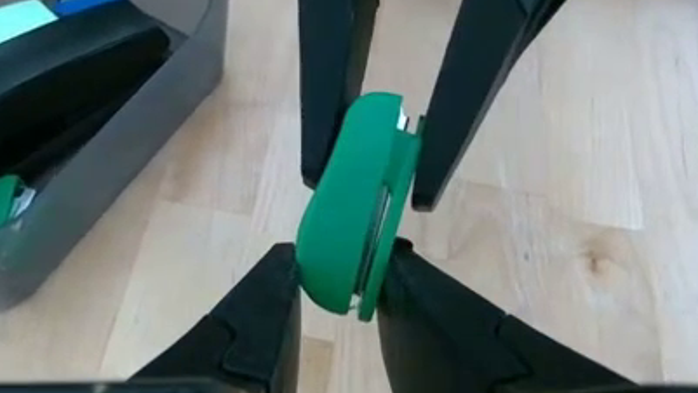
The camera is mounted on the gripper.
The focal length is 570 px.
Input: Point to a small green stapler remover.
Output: column 352, row 200
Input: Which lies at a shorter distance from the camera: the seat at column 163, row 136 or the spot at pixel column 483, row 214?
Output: Seat not found
